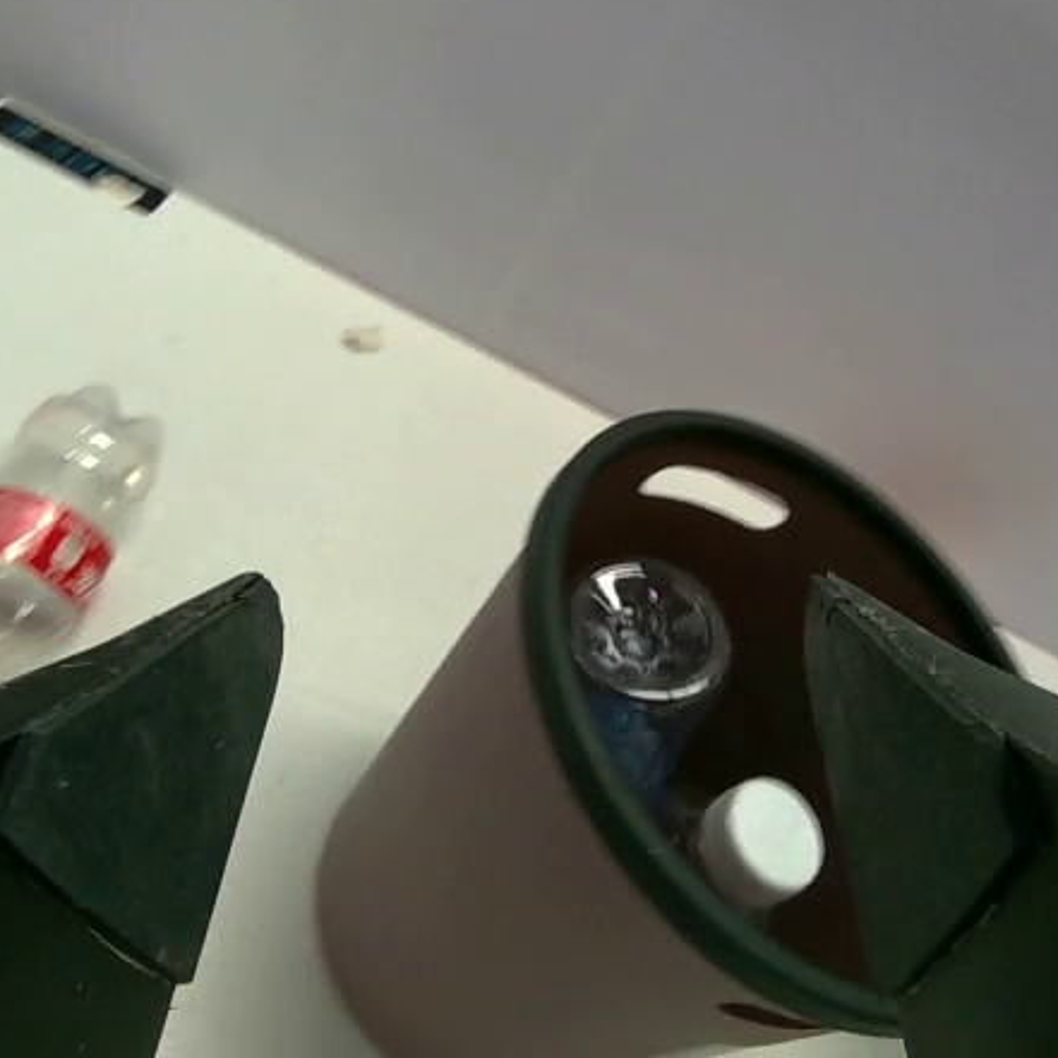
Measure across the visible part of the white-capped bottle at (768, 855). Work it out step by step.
True span ≈ 3.3 cm
Opposite edges: (725, 790), (796, 896)
Span in the image = √((796 − 725)² + (896 − 790)²) = 128 px
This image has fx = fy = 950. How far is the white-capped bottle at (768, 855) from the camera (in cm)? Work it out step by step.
Distance = focal length × true span / span in the image = 950 × 3.3 / 128 = 24.5 cm
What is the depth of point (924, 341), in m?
0.636
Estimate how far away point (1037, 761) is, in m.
0.076
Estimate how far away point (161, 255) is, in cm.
58.6
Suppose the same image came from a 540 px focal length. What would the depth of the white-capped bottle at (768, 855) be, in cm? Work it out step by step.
Distance = focal length × true span / span in the image = 540 × 3.3 / 128 = 13.9 cm
